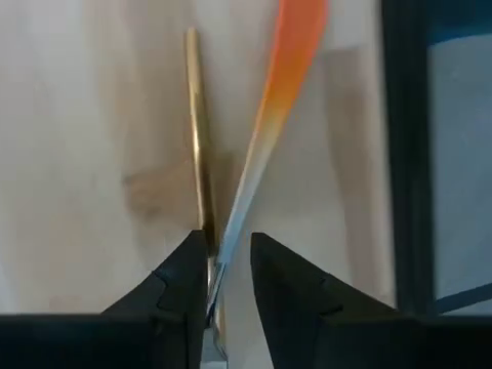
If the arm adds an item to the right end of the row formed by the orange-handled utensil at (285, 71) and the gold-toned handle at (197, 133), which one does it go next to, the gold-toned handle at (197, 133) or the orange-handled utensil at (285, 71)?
the orange-handled utensil
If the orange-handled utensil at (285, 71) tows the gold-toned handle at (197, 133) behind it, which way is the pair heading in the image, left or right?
right
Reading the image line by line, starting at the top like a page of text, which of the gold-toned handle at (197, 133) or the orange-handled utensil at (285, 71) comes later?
the gold-toned handle
